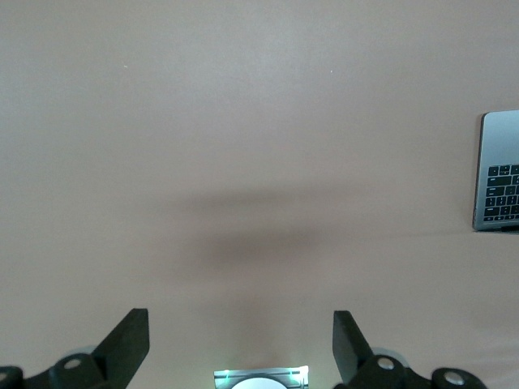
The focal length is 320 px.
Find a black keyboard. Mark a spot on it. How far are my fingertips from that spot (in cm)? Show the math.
Where the fingertips would meet: pixel (242, 316), depth ≈ 16.4 cm
Black keyboard: pixel (501, 202), depth ≈ 55.2 cm
Forward = object depth - fingertip depth = 55.2 - 16.4 = 38.8 cm
Right of the fingertips ≈ 43.5 cm
Down from the fingertips ≈ -5.5 cm
Total distance = sqrt(forward^2 + right^2 + down^2) = sqrt(38.8^2 + 43.5^2 + (-5.5)^2) = 58.5 cm
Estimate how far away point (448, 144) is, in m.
0.532
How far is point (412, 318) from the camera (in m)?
0.613
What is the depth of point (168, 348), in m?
0.627
